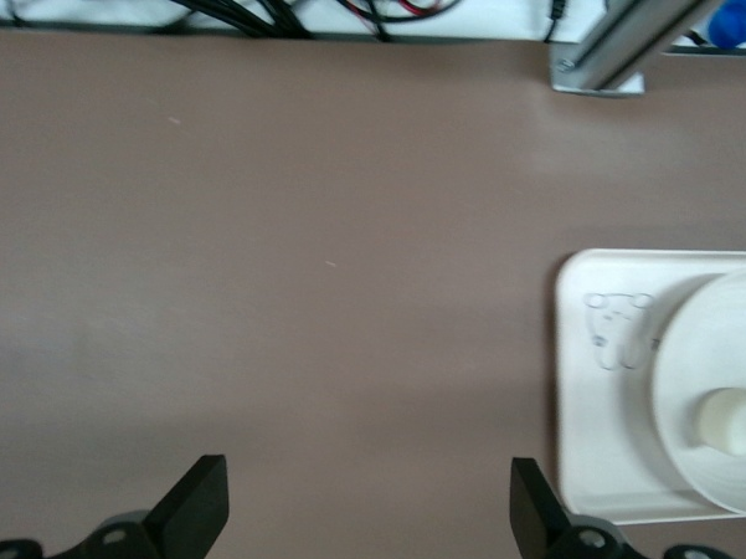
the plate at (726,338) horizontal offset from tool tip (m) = right: 0.291
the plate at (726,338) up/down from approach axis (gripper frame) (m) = up: 0.011
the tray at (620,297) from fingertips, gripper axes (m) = right: 0.194 / up: 0.047 / forward: 0.239
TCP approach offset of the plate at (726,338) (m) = 0.247
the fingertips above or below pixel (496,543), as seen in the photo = above
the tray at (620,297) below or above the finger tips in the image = above
